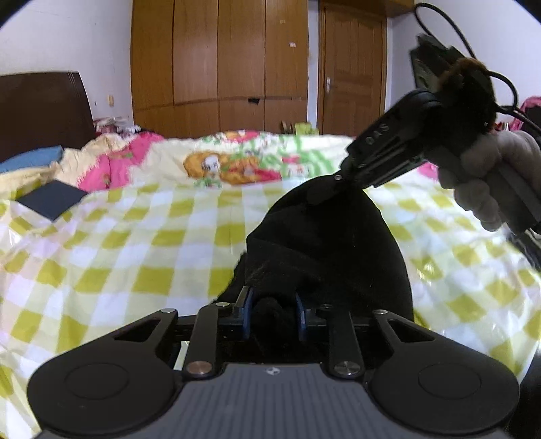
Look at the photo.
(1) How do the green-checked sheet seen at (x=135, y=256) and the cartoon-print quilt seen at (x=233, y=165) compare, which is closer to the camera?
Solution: The green-checked sheet.
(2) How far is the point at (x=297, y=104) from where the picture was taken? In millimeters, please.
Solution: Roughly 2172 millimeters.
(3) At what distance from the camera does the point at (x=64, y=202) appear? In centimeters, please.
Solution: Roughly 54.4 centimeters.
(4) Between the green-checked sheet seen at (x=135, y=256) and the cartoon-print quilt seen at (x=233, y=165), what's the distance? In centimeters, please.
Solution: Roughly 49.9 centimeters.
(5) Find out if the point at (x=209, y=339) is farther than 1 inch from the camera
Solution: Yes.
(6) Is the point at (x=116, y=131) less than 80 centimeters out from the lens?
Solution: No.
